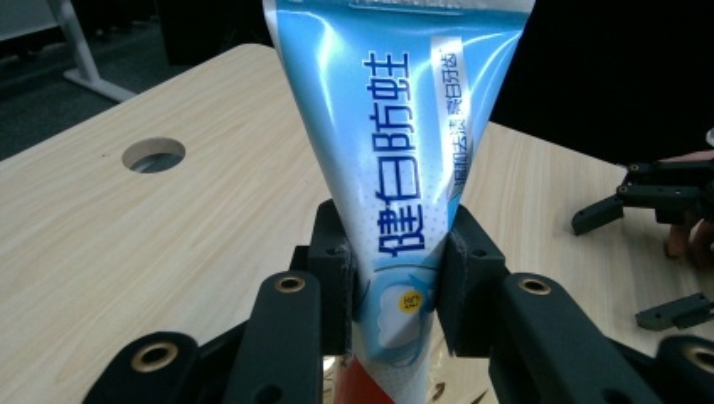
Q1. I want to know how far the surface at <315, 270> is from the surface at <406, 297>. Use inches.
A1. about 0.9 inches

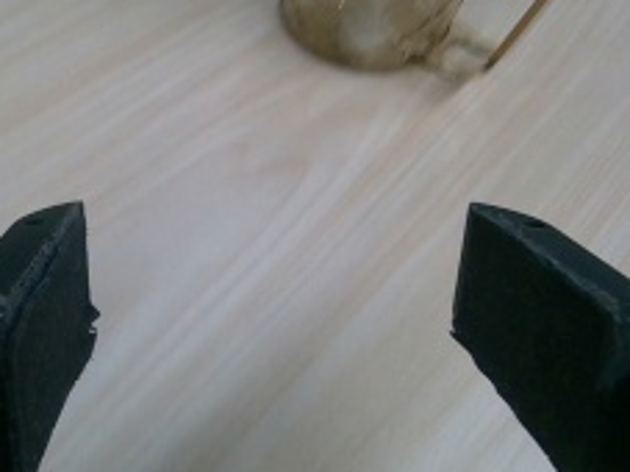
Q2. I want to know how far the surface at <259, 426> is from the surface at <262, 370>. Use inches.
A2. about 0.6 inches

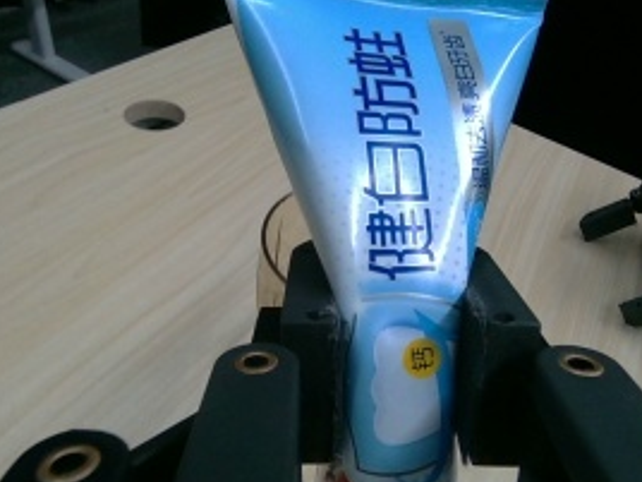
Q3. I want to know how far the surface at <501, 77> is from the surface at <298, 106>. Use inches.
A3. about 1.4 inches

